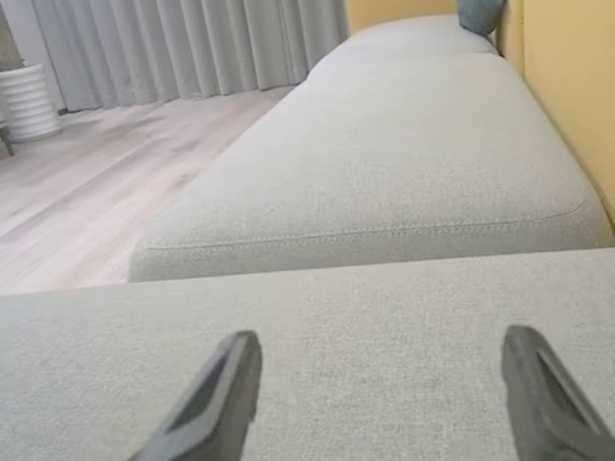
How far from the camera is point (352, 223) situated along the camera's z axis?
0.651m

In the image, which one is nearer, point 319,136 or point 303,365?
point 303,365

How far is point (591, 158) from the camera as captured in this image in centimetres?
72.7

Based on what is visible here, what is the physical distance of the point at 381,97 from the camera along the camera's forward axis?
1.103 metres

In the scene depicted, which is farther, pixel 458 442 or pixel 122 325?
pixel 122 325

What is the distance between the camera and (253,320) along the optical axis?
0.404 m

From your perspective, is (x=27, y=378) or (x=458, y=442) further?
(x=27, y=378)

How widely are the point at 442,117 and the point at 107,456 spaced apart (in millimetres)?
739

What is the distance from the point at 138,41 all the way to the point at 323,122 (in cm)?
336.4

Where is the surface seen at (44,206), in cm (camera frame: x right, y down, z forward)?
(-91.9, -7.8, 224.1)

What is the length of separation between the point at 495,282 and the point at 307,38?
3.626m

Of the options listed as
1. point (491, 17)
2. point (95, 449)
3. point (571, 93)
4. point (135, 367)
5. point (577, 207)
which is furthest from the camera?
point (491, 17)

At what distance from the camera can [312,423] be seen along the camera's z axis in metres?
0.286

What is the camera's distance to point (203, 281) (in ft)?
1.645

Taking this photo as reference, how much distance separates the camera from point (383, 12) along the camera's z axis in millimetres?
2788

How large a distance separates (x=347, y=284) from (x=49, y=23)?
4.227 metres

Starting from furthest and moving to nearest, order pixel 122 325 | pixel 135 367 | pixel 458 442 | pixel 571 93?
pixel 571 93, pixel 122 325, pixel 135 367, pixel 458 442

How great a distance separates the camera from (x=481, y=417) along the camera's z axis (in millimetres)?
265

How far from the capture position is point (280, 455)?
0.889ft

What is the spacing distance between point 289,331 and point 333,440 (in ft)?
0.369

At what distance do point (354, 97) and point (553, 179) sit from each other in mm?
550

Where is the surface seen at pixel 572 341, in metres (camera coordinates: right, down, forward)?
(0.145, 0.060, 0.309)

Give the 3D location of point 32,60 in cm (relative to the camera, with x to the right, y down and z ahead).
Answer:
(-163.7, -100.9, 391.4)
